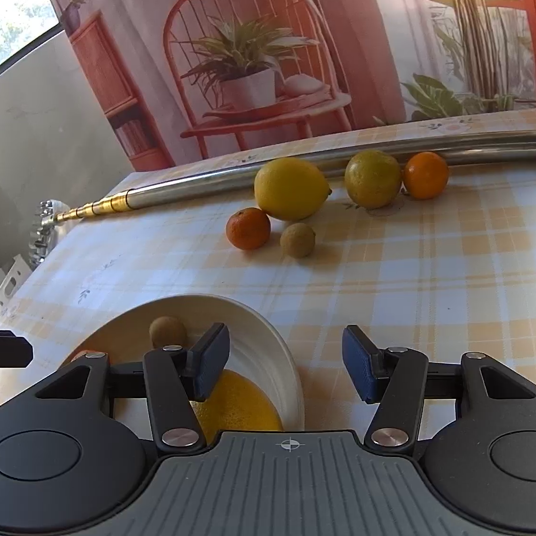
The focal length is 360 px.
(1) If a slot were cut just big enough for the lemon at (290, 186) to pass through lying flat, could the small brown fruit at (298, 238) also pass through it?
Solution: yes
(2) Sweeping the orange at (425, 175) closer to the small brown fruit at (298, 238): fingers go on which side of the orange at (425, 175), right or left, in the camera view?
Solution: right
(3) Drawing a vertical divider line midway between the lemon and the orange at (425, 175), which side of it is the lemon on, left or right?
Solution: left
(4) If a gripper can open just wide enough to grasp the lemon, can it open wide enough to grasp the small brown fruit at (298, 238)?
Solution: yes
